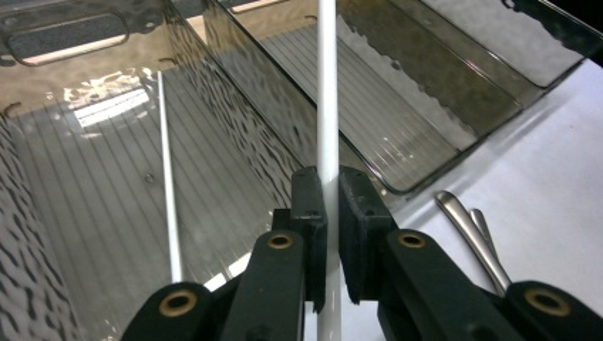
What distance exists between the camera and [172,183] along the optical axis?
0.24m

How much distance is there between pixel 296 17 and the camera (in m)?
0.37

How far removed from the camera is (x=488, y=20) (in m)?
0.40

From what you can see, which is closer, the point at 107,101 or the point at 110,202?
the point at 110,202

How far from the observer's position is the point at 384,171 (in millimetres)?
282

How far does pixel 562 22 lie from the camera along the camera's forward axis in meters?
0.34

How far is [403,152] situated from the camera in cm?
29.6

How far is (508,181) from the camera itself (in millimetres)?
300

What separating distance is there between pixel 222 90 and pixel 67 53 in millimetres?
145

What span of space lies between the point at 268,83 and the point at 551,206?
289mm

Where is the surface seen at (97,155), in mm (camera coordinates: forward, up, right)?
(247, 12, -164)

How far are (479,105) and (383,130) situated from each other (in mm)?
86

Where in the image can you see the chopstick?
(327,85)

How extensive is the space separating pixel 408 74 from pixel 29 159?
34.4cm

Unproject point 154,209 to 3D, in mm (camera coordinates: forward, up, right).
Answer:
(231, -29, -110)

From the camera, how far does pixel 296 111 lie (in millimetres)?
233

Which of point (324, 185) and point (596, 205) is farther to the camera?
point (596, 205)

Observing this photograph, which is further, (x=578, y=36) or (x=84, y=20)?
(x=578, y=36)
